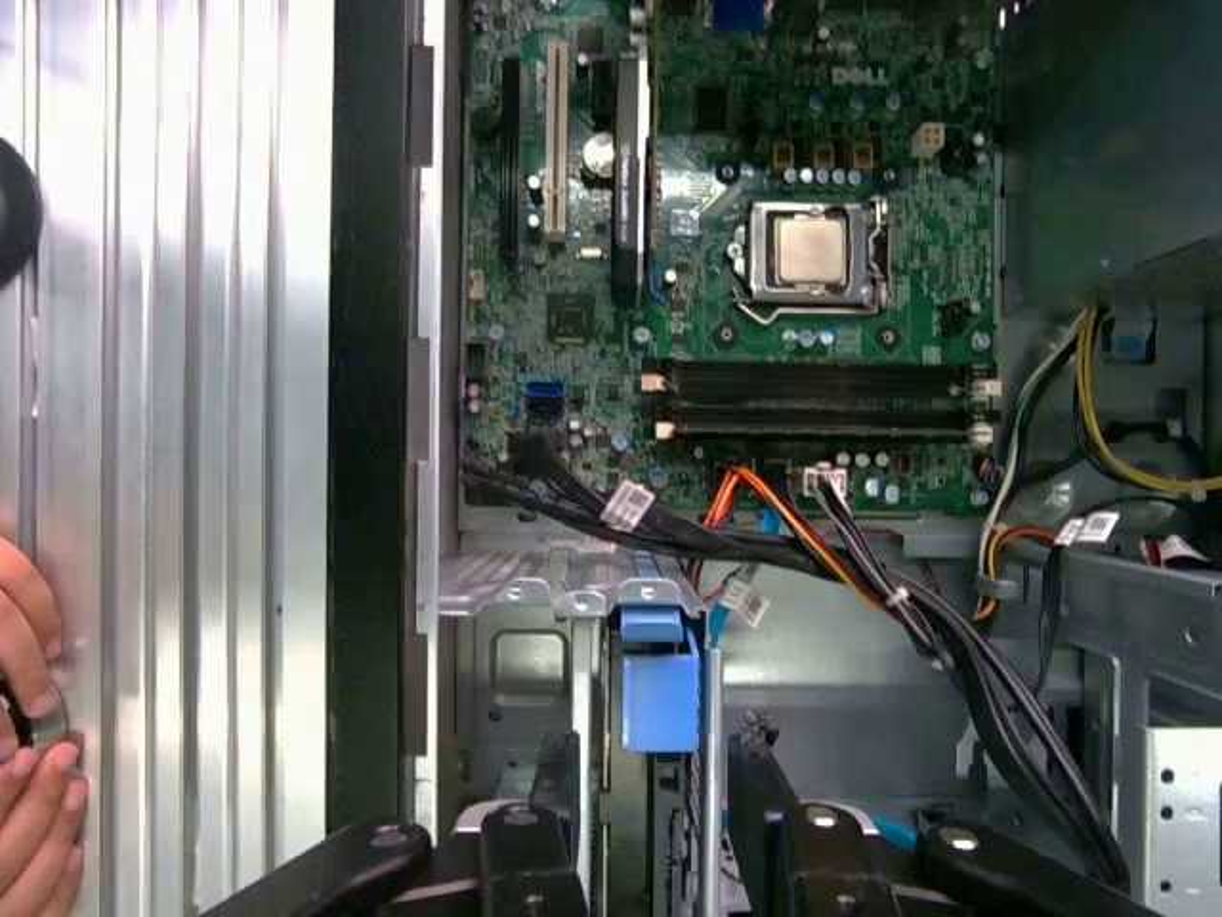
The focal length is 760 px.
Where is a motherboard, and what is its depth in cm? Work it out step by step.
Pixel: (732, 199)
Edges: (466, 256), (993, 256)
Size in the image = 993 - 466 = 527 px
Physical size: about 24.4 cm
Depth = focal length * physical size / size in the image = 760 * 24.4 / 527 = 35.2 cm
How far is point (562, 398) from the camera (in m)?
0.339
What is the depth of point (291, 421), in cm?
36.6
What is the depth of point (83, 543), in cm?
36.3
